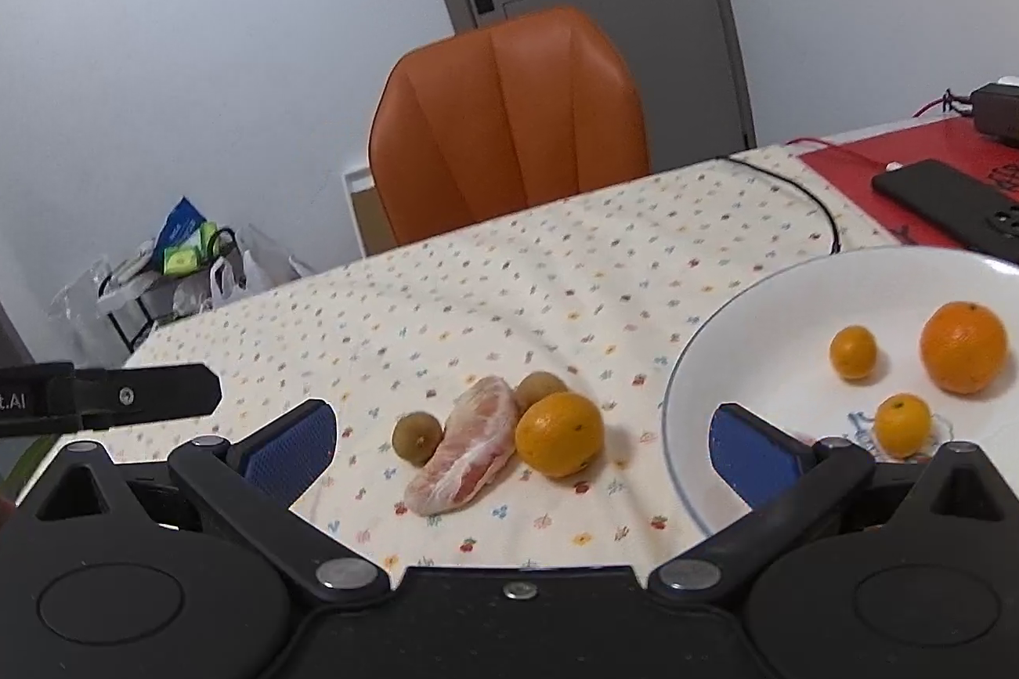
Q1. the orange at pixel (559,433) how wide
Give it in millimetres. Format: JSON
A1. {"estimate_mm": 39}

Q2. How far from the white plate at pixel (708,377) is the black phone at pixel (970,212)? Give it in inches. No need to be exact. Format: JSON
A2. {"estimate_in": 10}

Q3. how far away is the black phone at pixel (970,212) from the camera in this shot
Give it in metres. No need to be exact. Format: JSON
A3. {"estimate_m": 0.31}

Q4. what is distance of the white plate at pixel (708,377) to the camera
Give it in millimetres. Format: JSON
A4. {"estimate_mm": 243}

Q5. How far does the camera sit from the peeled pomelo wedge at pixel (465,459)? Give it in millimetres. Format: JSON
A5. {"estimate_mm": 263}

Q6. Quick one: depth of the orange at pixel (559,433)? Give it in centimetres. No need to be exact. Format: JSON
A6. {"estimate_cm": 24}

